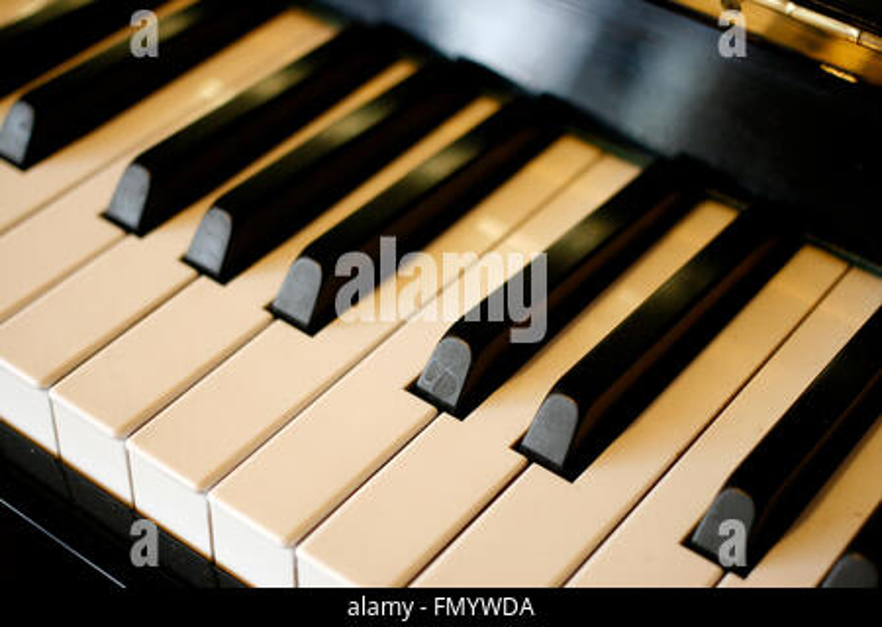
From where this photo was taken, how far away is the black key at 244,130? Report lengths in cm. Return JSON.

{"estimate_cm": 46}

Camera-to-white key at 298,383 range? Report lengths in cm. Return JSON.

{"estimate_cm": 41}

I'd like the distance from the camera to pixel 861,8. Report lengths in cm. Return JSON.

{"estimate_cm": 41}

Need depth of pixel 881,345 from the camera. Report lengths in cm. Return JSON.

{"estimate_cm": 41}

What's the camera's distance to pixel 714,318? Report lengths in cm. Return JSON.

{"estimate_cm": 42}

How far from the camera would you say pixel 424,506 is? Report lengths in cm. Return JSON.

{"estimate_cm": 39}

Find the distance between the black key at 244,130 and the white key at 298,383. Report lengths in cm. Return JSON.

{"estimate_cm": 8}

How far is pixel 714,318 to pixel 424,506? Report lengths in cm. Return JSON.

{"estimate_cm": 8}

